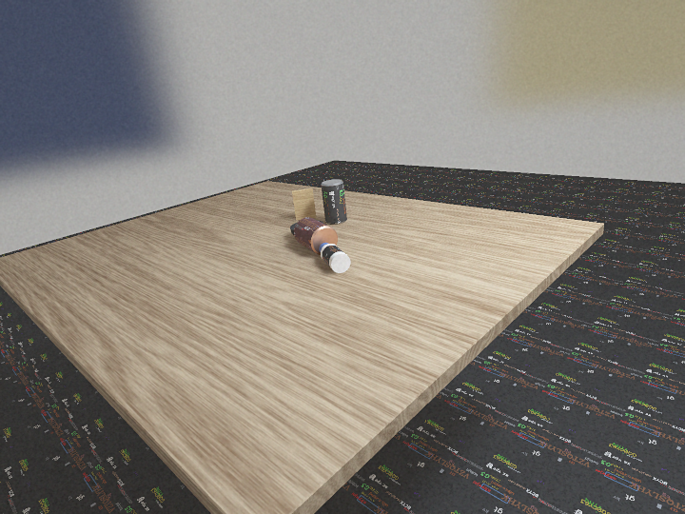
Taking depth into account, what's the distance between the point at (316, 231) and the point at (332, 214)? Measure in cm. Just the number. 24.9
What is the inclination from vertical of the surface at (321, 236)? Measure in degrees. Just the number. 1
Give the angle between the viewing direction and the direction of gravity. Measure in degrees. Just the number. 68
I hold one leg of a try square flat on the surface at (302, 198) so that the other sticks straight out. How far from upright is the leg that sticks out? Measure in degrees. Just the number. 90
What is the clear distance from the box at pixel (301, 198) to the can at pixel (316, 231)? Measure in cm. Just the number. 21.9
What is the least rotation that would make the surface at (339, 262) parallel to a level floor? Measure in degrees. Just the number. 89
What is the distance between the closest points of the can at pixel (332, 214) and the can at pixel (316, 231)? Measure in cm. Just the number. 13.1
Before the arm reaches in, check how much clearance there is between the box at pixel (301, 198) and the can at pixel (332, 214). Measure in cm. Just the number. 5.6
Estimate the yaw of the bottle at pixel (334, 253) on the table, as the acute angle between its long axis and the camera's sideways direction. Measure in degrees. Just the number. 69
